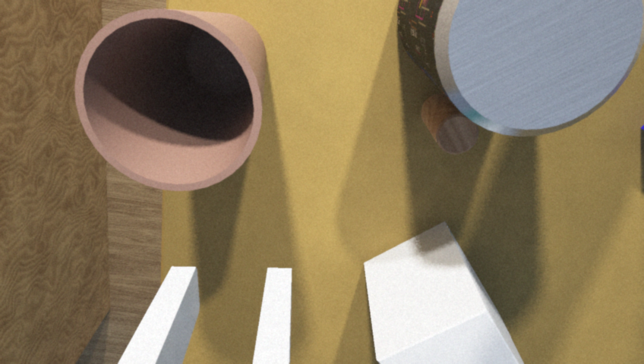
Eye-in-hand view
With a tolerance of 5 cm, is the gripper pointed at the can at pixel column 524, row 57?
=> no
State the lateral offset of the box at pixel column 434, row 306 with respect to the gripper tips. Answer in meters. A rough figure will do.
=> right: 0.09 m
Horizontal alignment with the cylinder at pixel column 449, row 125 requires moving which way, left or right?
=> right
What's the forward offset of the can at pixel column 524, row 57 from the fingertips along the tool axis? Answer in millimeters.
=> 50 mm
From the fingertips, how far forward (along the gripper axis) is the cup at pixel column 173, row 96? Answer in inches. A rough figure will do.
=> 5 in
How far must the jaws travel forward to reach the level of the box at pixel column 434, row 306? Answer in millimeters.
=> 91 mm
